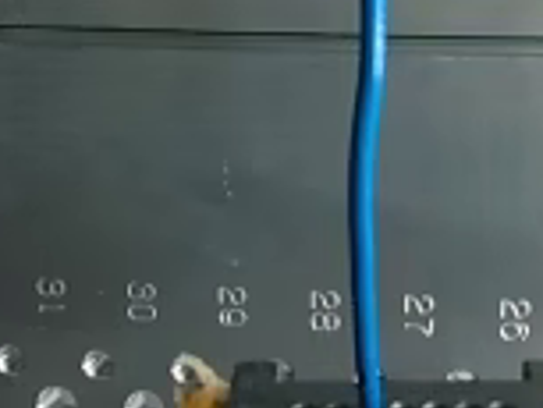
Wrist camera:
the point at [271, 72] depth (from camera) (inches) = 8.5
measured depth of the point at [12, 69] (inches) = 9.0
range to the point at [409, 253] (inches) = 8.6
